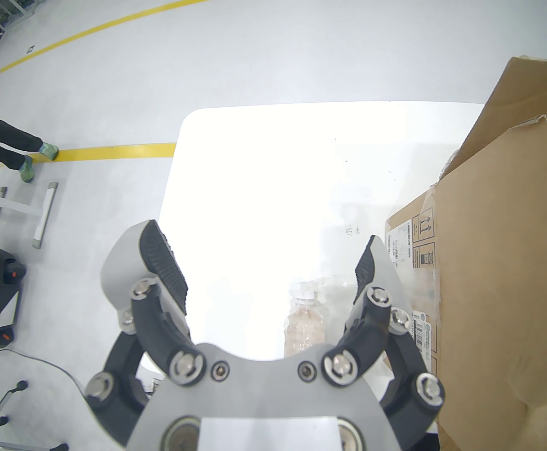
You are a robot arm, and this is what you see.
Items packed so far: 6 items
Work out how far the white table near column 256, row 170 is from the camera's viewpoint. [mm] Answer in a sentence. Answer: From the look of it, the white table near column 256, row 170 is 439 mm from the camera.
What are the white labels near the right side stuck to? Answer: The cardboard box
What's the distance to the spot at column 191, row 408 from the camera position? [mm] Answer in a sentence. Answer: Measured from the camera, the spot at column 191, row 408 is 56 mm away.
What distance separates the spot at column 86, row 126 from the camera? [mm] Answer in a sentence. Answer: The scene depth at the spot at column 86, row 126 is 1470 mm.
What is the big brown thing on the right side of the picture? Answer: A cardboard box
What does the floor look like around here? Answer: It is a pale grey floor marked with yellow lines.
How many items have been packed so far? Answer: So far, 6 items have been packed.
